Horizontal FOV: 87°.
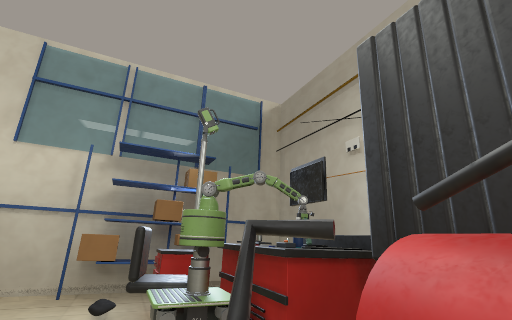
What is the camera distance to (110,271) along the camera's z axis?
173.88 inches

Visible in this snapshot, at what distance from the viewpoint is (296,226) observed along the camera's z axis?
29.82 inches

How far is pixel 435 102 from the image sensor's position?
4.800 feet

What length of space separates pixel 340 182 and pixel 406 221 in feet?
9.753

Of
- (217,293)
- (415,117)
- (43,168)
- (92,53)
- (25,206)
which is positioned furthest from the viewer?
(92,53)

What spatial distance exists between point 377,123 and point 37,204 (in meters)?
4.951

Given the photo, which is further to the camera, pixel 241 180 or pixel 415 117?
pixel 241 180

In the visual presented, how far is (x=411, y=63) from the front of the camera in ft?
5.362

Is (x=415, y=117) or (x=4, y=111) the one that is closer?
(x=415, y=117)

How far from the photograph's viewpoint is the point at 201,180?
7.617 feet

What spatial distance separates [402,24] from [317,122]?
3.528 m

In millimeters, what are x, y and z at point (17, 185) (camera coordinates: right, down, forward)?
(-3673, 393, 4169)

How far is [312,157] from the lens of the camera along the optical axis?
522.4 cm

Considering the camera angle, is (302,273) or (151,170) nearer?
(302,273)

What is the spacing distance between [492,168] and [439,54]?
122.4 cm

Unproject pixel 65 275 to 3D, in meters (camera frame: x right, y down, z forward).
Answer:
(-2.926, 1.774, 4.157)

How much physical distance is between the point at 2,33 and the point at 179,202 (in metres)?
4.137

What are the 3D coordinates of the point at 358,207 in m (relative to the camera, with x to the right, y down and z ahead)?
(1.510, 0.700, 3.987)

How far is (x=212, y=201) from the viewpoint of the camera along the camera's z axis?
2124mm

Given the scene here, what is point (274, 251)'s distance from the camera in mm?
1739

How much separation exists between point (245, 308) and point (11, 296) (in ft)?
16.470

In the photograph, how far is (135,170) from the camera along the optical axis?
494.8 centimetres

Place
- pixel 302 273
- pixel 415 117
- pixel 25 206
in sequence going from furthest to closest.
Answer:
pixel 25 206, pixel 302 273, pixel 415 117
